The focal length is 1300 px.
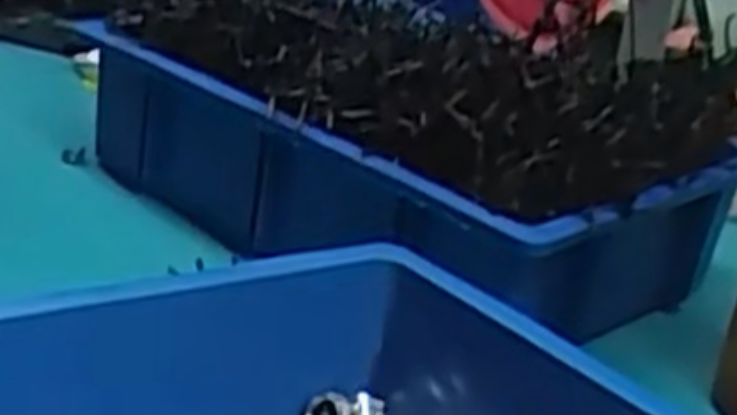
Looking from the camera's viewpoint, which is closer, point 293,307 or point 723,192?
point 293,307

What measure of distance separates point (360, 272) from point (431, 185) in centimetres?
15.1

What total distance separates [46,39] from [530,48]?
0.68 m

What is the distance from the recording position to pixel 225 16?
1077mm

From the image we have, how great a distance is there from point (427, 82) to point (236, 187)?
0.580 ft

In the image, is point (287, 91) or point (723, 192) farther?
point (723, 192)

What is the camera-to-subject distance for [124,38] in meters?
1.12

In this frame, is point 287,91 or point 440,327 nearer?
point 440,327

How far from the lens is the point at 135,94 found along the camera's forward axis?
1091 millimetres

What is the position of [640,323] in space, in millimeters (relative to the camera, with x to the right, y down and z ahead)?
(212, 91, 1053)

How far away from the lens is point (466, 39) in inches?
36.43

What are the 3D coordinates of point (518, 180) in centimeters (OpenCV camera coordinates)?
(9.7, -1.8, 86.2)

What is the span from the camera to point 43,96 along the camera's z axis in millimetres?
1315

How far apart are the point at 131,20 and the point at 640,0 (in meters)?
0.53

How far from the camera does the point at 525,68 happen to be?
95.1cm

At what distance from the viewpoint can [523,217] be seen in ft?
2.71

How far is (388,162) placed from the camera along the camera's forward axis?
866 mm

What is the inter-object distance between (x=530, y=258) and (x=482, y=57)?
0.570 ft

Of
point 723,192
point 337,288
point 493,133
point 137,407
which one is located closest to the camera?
point 337,288

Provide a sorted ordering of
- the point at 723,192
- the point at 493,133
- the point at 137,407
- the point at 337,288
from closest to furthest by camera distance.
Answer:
1. the point at 337,288
2. the point at 137,407
3. the point at 493,133
4. the point at 723,192

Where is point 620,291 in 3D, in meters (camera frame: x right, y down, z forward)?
(0.172, 0.058, 0.919)

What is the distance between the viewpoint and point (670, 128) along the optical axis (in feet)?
3.15

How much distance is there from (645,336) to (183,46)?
1.472 feet
